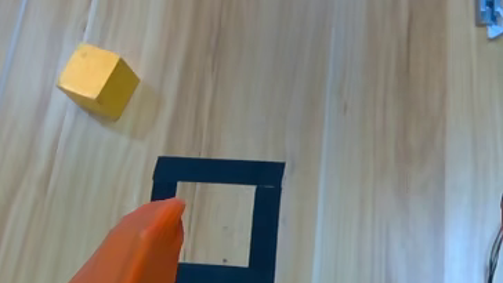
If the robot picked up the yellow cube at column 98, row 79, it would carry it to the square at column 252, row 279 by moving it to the right in the frame.
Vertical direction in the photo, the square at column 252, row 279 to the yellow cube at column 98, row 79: up.
